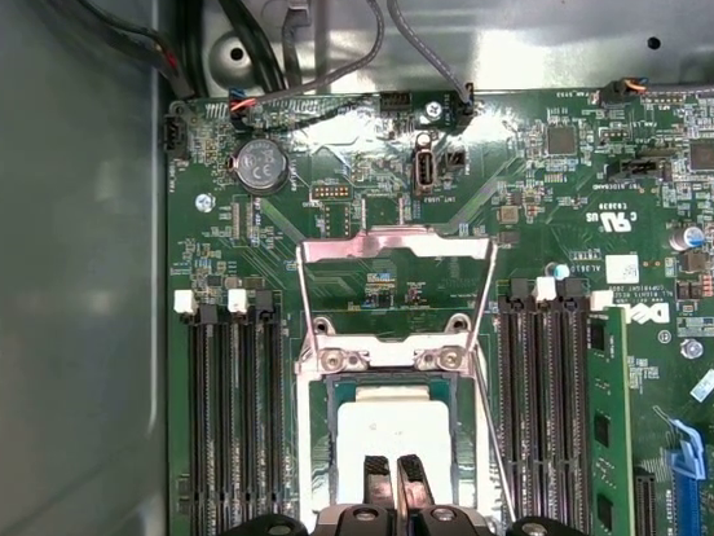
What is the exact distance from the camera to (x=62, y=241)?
14.4cm

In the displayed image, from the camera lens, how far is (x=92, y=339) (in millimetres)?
158

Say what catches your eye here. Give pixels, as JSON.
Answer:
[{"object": "cpu cover", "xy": [395, 246]}]

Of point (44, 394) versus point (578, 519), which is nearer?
point (44, 394)

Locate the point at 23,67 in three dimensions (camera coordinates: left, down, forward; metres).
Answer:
(0.085, -0.051, 0.128)

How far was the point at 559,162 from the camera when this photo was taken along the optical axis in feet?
0.682

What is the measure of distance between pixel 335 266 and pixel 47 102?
0.369 ft

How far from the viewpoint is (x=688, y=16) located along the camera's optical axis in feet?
0.731

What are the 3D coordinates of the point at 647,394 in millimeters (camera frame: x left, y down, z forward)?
(-116, 50, 204)

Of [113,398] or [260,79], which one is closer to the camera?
[113,398]

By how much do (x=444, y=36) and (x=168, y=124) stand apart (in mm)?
124

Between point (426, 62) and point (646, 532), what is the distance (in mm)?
210

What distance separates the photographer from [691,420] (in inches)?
8.00

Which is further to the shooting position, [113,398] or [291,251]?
[291,251]

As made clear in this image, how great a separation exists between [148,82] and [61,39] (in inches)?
2.23

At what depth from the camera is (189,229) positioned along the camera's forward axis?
0.209 m

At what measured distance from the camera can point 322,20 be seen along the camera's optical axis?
0.740ft

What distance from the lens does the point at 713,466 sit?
7.25 inches
